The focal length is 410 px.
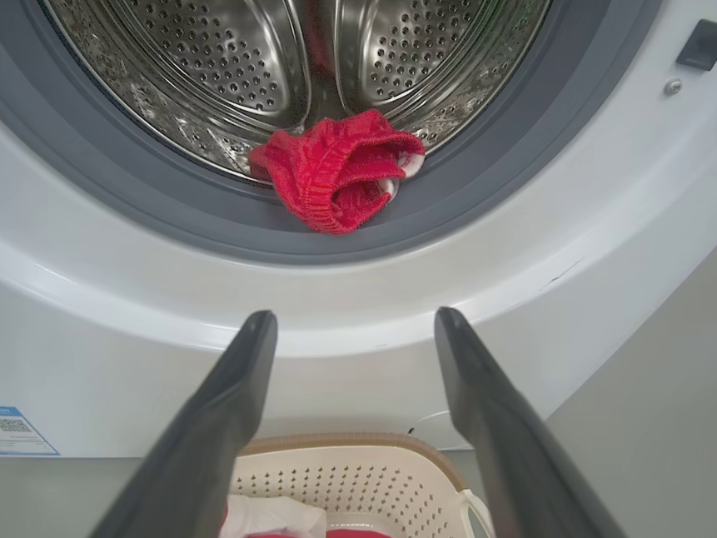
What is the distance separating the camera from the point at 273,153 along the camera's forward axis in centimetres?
25.0

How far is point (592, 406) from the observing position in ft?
1.85

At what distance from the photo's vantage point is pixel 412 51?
0.46m

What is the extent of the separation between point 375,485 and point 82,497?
0.29 metres

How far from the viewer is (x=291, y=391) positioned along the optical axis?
34.0 cm

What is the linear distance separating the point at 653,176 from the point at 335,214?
19.4 cm

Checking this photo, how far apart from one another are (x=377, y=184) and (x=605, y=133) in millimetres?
135

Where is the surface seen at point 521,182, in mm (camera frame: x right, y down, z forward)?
(99, -52, 243)

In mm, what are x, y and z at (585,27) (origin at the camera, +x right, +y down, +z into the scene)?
(112, -119, 191)

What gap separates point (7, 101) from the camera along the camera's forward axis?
17.4 cm

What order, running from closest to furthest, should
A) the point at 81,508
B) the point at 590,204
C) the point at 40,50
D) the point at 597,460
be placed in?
the point at 40,50 → the point at 590,204 → the point at 81,508 → the point at 597,460

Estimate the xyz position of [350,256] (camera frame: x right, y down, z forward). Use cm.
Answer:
(-0.5, -0.8, 26.9)

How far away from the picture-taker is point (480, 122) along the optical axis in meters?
0.26

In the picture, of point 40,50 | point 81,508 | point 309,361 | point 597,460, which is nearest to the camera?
point 40,50

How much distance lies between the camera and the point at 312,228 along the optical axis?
0.801 feet

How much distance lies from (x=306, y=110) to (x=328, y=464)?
40.0 centimetres

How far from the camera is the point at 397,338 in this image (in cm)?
31.0

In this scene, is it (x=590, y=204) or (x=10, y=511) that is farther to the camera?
(x=10, y=511)

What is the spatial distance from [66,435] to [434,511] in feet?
1.12

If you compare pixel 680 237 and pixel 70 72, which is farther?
pixel 680 237

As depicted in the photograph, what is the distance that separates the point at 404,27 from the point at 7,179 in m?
0.41

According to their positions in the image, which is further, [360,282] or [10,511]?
[10,511]

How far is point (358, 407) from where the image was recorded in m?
0.37
